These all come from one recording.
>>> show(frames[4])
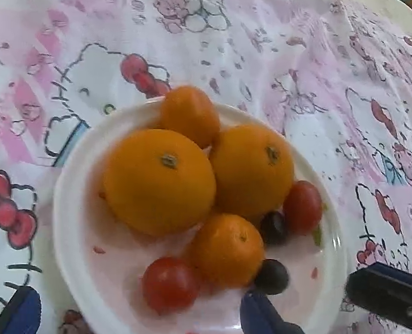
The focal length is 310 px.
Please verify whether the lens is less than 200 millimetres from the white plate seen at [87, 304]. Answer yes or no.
Yes
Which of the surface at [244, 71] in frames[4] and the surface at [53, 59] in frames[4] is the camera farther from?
surface at [244, 71] in frames[4]
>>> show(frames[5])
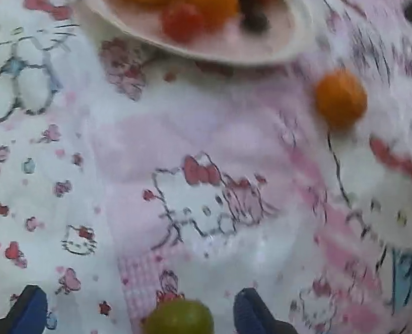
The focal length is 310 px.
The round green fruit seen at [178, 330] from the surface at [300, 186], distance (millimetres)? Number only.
120
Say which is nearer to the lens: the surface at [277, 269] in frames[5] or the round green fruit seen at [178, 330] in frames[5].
round green fruit seen at [178, 330] in frames[5]
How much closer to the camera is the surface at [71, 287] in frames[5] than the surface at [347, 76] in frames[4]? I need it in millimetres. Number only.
264
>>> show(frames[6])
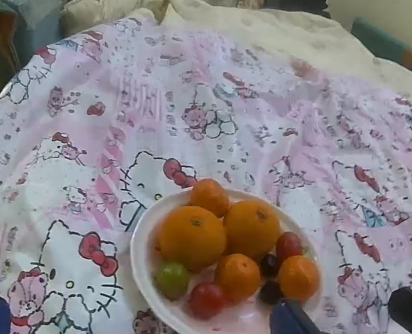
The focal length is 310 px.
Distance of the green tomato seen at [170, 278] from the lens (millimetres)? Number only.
248
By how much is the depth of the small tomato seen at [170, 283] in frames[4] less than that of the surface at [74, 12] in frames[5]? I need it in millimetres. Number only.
56
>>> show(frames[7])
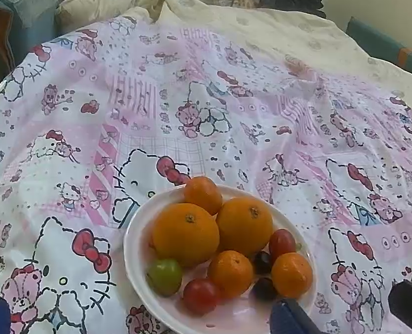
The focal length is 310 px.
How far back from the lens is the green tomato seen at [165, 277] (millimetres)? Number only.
248
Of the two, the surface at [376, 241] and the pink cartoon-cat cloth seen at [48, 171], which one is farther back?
surface at [376, 241]
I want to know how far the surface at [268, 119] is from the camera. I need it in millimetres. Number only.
558
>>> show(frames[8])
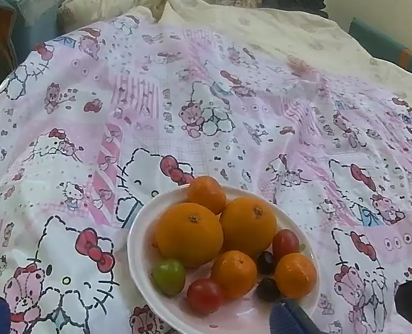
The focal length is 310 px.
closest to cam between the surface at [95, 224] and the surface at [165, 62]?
surface at [95, 224]
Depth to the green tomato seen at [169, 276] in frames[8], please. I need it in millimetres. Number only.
248
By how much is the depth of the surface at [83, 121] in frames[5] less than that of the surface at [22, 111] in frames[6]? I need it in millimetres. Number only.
190
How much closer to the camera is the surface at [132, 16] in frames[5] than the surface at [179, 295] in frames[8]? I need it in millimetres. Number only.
36
